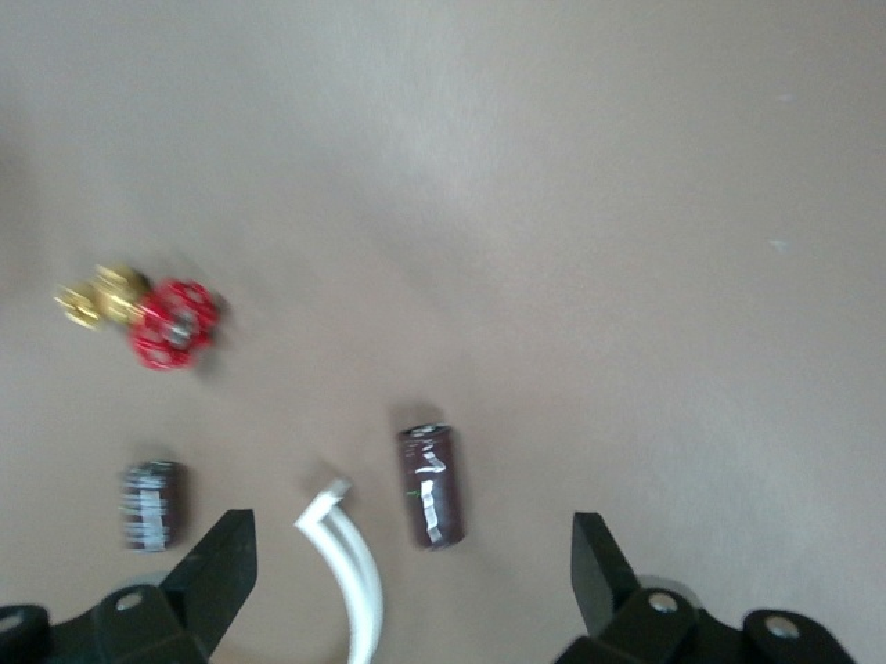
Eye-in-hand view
To face the red handwheel head-on, the hand should translate 13.1 cm to the left and 6.5 cm up.
The separation between the fingertips and the dark brown capacitor located at [425, 446] measures 11.8 cm.
The approach depth from the fingertips to the red handwheel is about 12.4 cm.
